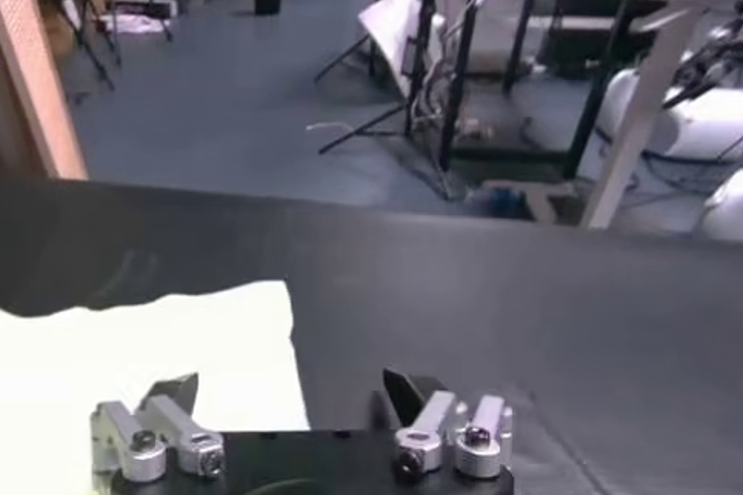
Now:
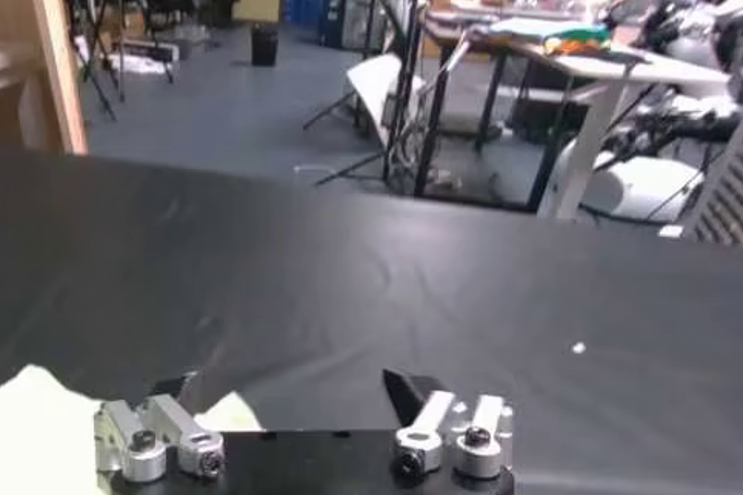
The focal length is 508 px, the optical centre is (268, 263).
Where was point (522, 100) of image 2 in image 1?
[555, 31]
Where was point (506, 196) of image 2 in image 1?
[544, 144]
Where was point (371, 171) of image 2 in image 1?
[391, 126]
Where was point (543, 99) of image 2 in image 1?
[581, 27]
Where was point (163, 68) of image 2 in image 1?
[161, 25]
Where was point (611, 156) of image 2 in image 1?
[677, 91]
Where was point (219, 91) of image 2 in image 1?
[221, 47]
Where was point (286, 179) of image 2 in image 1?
[297, 141]
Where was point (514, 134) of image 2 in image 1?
[547, 71]
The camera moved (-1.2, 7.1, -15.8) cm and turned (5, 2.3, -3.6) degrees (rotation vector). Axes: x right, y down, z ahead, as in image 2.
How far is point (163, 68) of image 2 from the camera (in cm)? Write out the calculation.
Same point in image 1: (161, 25)
Lens distortion: small
With the camera's turn undone = (161, 25) rotated by (-5, -2.3, 3.6) degrees = (157, 69)
Disparity in x = 157 - 163 = -6 px, too small to triangulate
Estimated depth: about 445.8 cm
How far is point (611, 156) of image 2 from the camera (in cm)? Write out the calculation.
Same point in image 1: (677, 91)
Lens distortion: small
With the camera's turn undone = (677, 91) rotated by (-5, -2.3, 3.6) degrees = (644, 167)
Disparity in x = 644 - 611 = 33 px
Pixels from centre = 644 - 268 = 376 px
Depth = (focal length * move right - pixels from centre * move ahead) / disparity = (508 * (-1.2) - 376 * (-15.8)) / 33 = (-609.6 - (-5940.8)) / 33 = 5331.2 / 33 = 161.6 cm
